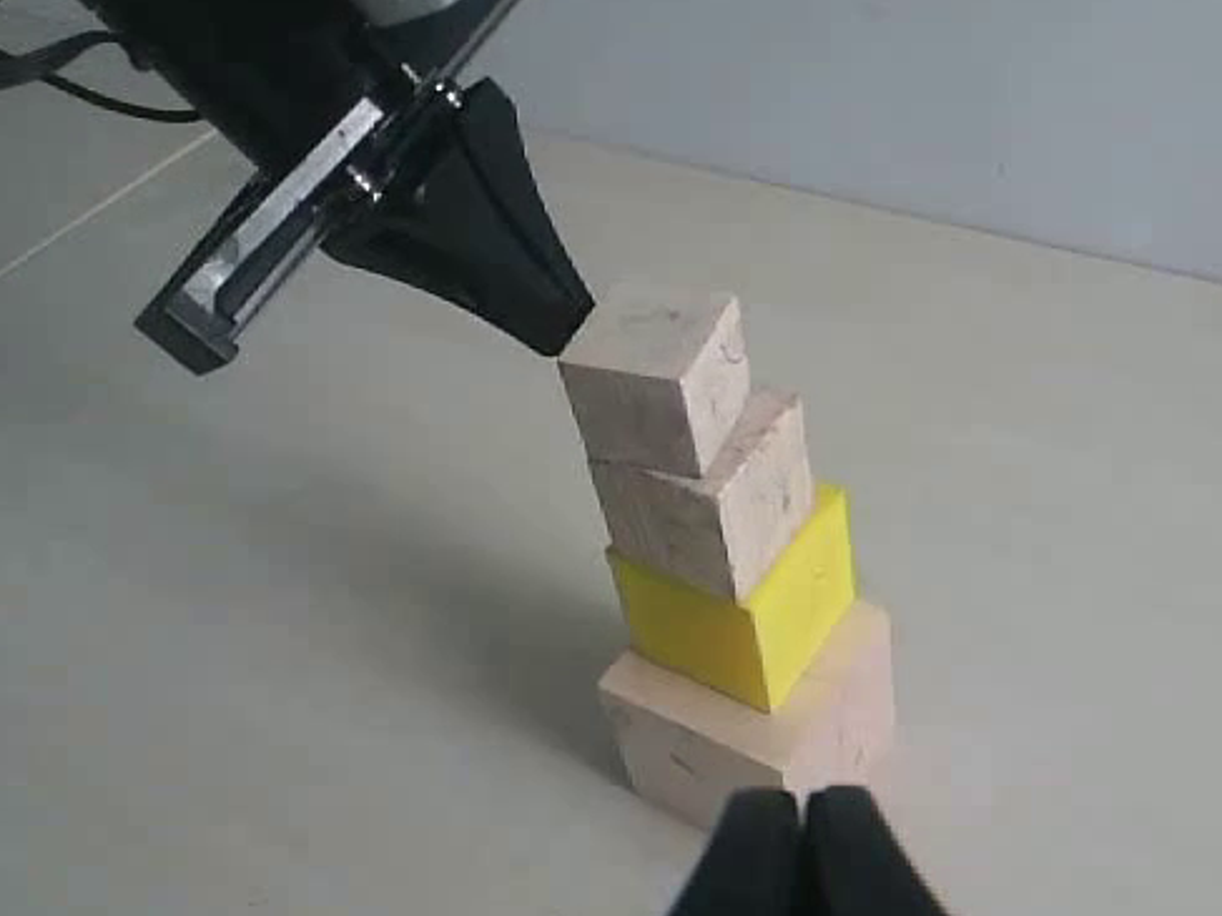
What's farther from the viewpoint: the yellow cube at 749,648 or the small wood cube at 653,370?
the yellow cube
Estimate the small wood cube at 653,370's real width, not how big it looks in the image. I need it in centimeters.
about 5.4 cm
